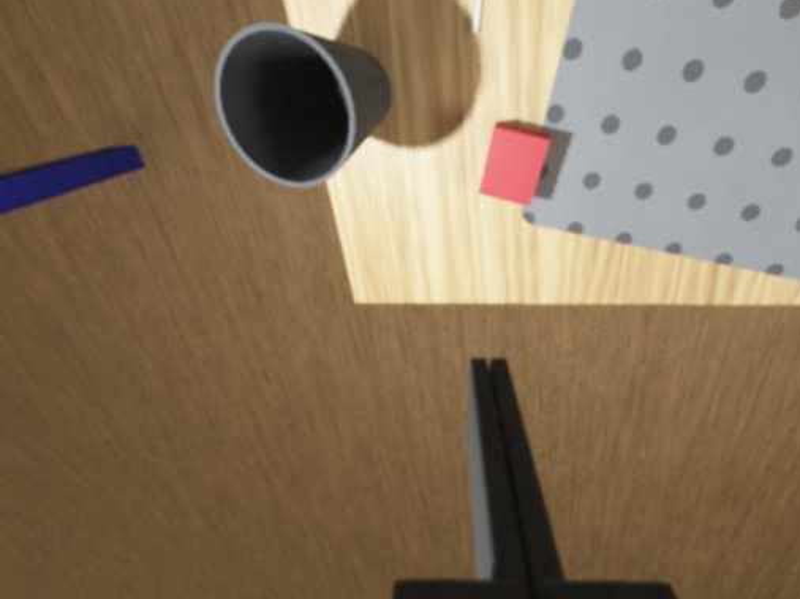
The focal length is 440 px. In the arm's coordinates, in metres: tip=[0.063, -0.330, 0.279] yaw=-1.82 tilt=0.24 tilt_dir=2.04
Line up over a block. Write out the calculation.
Block: pixel (514, 163)
Going straight down, the gripper lands at: (524, 152)
Offset right in the picture ≈ -0.006 m
Offset up in the picture ≈ -0.008 m
Picture right, in the arm's axes = (cos(yaw), sin(yaw)) = (cos(-1.82), sin(-1.82)) = (-0.247, -0.969)
Picture up, in the arm's axes = (-sin(yaw), cos(yaw)) = (0.969, -0.247)
Move = offset right × picture right + offset up × picture up = -0.006 × (-0.247, -0.969) + (-0.008) × (0.969, -0.247) = (-0.006, 0.008) m
New position = tip + move = (0.063, -0.330) + (-0.006, 0.008) = (0.057, -0.322) m
Distance to move = √((-0.006)² + 0.008²) = 0.010 m
Lined up before the move (within 0.02 m)? 0.010 < 0.02, so yes
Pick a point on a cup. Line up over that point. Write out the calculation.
Cup: pixel (298, 101)
Going straight down, the gripper lands at: (524, 152)
Offset right in the picture ≈ -0.162 m
Offset up in the picture ≈ 0.029 m
Picture right, in the arm's axes = (cos(yaw), sin(yaw)) = (cos(-1.82), sin(-1.82)) = (-0.247, -0.969)
Picture up, in the arm's axes = (-sin(yaw), cos(yaw)) = (0.969, -0.247)
Move = offset right × picture right + offset up × picture up = -0.162 × (-0.247, -0.969) + 0.029 × (0.969, -0.247) = (0.068, 0.150) m
New position = tip + move = (0.063, -0.330) + (0.068, 0.150) = (0.131, -0.180) m
Distance to move = √(0.068² + 0.150²) = 0.165 m
Lined up before the move (within 0.02 m)? 0.165 ≥ 0.02, so no
